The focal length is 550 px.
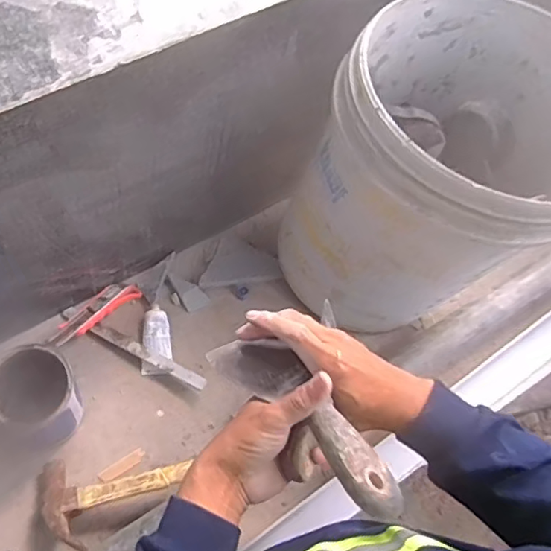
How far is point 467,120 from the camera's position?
67.1 centimetres

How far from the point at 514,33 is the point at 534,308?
0.394 metres

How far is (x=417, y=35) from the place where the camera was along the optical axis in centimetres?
70.3

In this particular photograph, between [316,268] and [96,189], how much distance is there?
315mm

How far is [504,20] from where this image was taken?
69.6 centimetres

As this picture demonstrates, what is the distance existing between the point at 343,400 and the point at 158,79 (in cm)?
33.4

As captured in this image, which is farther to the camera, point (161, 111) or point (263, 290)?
point (263, 290)

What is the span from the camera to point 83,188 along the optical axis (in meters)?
0.576

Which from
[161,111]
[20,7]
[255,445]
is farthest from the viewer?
[161,111]

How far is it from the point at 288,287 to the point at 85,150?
41.1 cm

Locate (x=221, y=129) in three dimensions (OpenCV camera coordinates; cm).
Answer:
(-7.0, -17.2, 66.2)

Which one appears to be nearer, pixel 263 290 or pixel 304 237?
pixel 304 237

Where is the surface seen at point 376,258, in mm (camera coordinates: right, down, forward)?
(109, -19, 682)

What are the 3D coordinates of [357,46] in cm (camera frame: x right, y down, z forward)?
(7.5, -22.8, 58.9)

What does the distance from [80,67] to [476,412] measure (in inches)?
17.26

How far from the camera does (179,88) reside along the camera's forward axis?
1.794 feet

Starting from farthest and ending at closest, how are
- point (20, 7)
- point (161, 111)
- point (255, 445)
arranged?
point (161, 111) → point (20, 7) → point (255, 445)

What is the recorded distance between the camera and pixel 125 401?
74.4 cm

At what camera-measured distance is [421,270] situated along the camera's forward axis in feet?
2.199

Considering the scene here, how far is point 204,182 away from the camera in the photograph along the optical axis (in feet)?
2.430

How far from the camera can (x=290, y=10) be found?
562mm

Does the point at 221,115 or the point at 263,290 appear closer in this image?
the point at 221,115

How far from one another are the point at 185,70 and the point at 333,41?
0.692 feet
